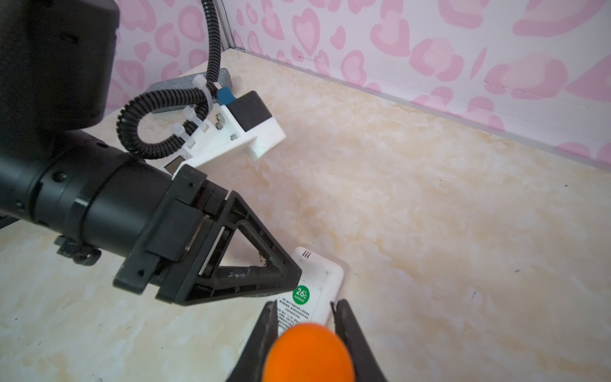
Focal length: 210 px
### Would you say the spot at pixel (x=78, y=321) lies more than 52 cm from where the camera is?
no

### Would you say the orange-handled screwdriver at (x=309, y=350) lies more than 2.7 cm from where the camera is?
yes

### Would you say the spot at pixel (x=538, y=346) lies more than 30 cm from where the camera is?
no

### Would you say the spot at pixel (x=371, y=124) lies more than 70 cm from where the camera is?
no

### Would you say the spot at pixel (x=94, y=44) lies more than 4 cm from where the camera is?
yes

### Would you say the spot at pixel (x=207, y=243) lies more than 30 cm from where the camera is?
no

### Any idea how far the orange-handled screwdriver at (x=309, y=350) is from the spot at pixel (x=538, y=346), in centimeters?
approximately 21.6 cm

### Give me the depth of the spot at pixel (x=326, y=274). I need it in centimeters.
approximately 19.6 cm

